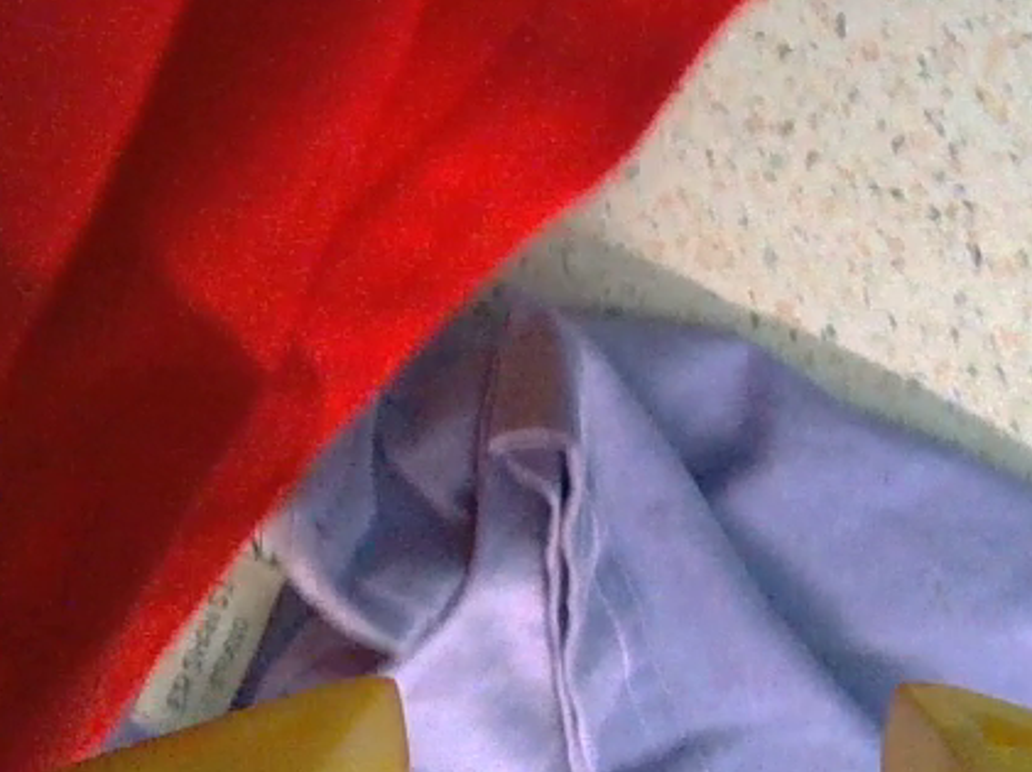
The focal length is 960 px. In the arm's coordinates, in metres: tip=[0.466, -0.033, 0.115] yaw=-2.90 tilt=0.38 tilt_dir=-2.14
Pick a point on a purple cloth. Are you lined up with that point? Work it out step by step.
Purple cloth: at (643, 574)
Going straight down, the gripper lands at: (536, 519)
Offset right in the picture ≈ 0.021 m
Offset up in the picture ≈ -0.019 m
Picture right, in the arm's axes = (cos(yaw), sin(yaw)) = (cos(-2.90), sin(-2.90)) = (-0.971, -0.239)
Picture up, in the arm's axes = (-sin(yaw), cos(yaw)) = (0.239, -0.971)
Move = offset right · picture right + offset up · picture up = 0.021 · (-0.971, -0.239) + (-0.019) · (0.239, -0.971) = (-0.025, 0.013) m
Target = tip + move = (0.466, -0.033) + (-0.025, 0.013) = (0.441, -0.020) m
Length of the move = √((-0.025)² + 0.013²) = 0.028 m
Lined up (within 0.02 m)? 0.028 ≥ 0.02, so no
